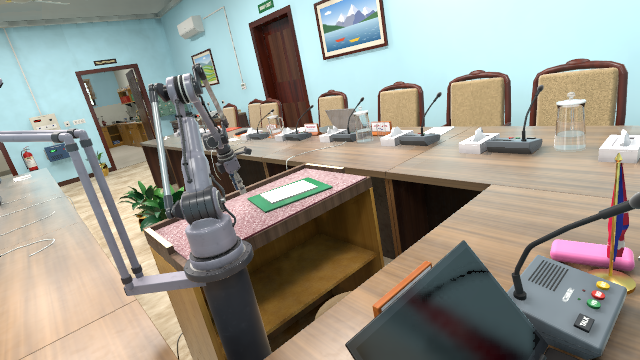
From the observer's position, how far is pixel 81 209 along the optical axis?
203.68 inches

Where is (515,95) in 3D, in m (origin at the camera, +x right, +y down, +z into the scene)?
(1.717, -0.742, 3.059)

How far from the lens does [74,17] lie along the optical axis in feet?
23.18

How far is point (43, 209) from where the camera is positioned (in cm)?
232.1

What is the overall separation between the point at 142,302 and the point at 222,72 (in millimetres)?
5365

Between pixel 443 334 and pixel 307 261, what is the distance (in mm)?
1216

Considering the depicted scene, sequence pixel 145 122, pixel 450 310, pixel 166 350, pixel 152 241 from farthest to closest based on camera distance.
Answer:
pixel 145 122 > pixel 152 241 > pixel 166 350 > pixel 450 310

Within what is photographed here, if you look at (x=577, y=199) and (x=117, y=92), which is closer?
(x=577, y=199)

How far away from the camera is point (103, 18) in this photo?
24.206 feet

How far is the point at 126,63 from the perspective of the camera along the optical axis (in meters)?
7.82

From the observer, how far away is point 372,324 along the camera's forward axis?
1.617 ft

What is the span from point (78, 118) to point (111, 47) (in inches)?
67.07

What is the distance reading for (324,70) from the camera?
15.477ft

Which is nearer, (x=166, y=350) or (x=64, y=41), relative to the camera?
(x=166, y=350)

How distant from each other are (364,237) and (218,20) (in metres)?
5.96

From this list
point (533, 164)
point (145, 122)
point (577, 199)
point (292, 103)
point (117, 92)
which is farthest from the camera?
point (117, 92)

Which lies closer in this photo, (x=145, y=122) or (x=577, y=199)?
(x=577, y=199)

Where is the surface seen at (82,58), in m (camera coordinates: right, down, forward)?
(-4.973, -2.544, 7.293)

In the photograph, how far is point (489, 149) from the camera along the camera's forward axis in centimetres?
165.8

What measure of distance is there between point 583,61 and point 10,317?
113.74 inches

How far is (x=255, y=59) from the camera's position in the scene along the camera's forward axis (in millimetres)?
5846

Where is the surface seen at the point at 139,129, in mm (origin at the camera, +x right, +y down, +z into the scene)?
(-5499, -1538, 10610)

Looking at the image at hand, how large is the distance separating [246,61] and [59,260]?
17.185 feet
